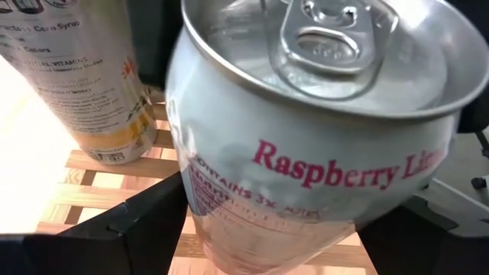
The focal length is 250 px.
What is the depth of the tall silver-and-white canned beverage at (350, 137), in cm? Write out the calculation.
True span ≈ 6.6 cm
Endpoints: (173, 137), (451, 137)
Span in pixels = 451 - 173 = 278 px
Distance = focal length · true span / span in pixels = 250 · 6.6 / 278 = 5.9 cm
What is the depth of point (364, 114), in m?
0.045
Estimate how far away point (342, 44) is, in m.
0.062
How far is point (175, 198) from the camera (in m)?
0.088
